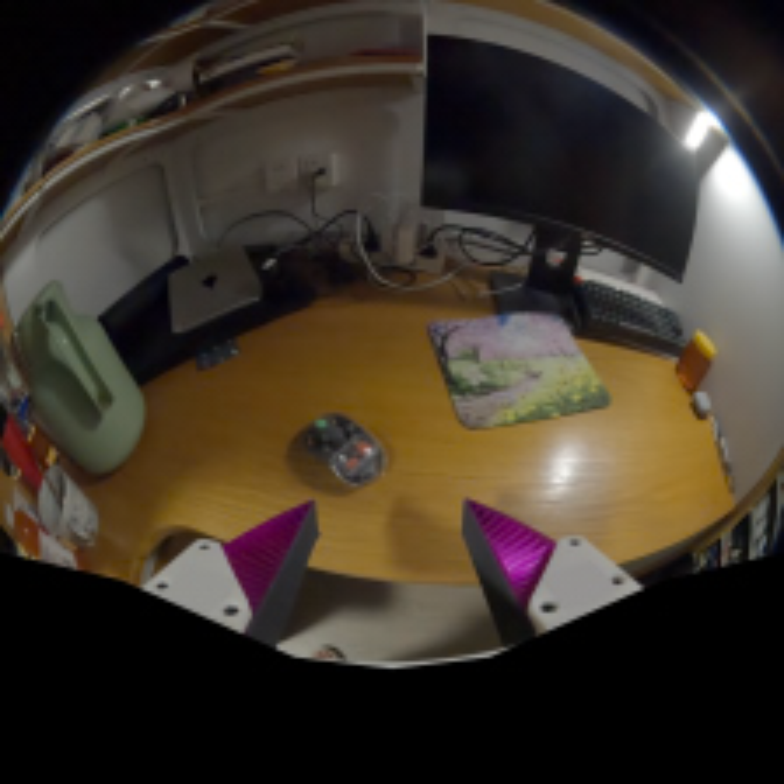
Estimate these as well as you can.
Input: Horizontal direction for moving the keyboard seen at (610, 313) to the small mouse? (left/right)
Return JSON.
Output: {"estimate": "left"}
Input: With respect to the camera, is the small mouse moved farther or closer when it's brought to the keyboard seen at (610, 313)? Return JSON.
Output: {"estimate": "farther"}
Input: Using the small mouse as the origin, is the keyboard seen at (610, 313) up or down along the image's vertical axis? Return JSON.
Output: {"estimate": "up"}
